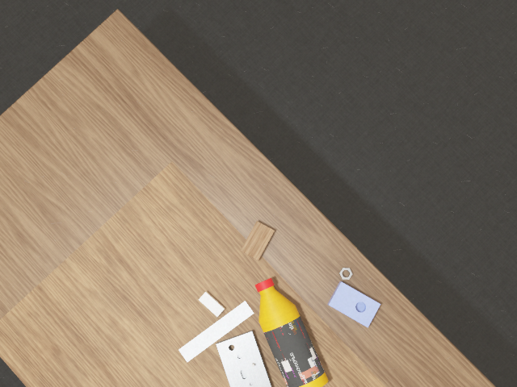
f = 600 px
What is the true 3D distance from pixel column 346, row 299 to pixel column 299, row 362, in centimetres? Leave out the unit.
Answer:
13
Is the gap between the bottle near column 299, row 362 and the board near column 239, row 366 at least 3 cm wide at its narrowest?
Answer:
no
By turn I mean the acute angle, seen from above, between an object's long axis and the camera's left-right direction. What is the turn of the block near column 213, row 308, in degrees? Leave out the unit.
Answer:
42
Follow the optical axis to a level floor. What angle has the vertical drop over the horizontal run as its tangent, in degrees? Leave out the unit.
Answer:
83
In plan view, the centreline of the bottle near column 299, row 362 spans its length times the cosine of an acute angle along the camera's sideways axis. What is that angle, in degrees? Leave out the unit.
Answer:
66
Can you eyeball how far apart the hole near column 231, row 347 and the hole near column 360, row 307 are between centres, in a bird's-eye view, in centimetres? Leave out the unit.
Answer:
22
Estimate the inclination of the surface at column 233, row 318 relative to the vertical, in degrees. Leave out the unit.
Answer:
90
